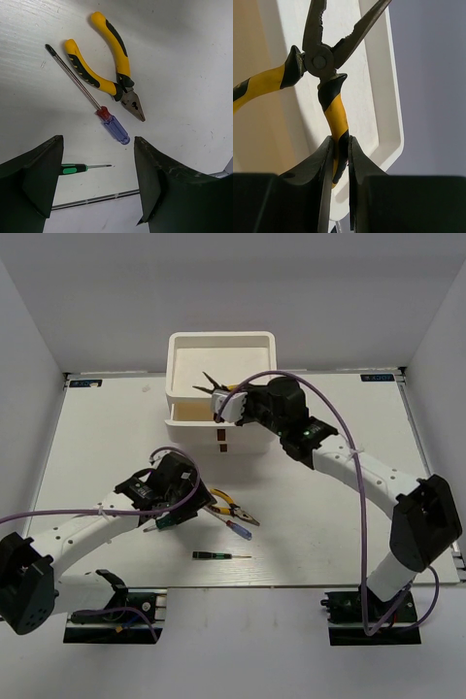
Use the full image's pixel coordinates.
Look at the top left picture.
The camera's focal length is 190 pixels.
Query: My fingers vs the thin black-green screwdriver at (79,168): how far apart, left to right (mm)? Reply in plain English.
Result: Relative to the jaws, the side-to-side position of the thin black-green screwdriver at (79,168) is 30 mm to the left.
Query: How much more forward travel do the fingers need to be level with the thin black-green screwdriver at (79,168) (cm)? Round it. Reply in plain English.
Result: Depth-wise, along the approach, the thin black-green screwdriver at (79,168) lies in front of the fingers by 3 cm.
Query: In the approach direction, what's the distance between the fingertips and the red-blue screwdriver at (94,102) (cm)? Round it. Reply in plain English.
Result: For the fingertips to be even with the red-blue screwdriver at (94,102), the arm must advance 8 cm.
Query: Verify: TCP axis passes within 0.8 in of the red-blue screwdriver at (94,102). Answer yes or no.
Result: no
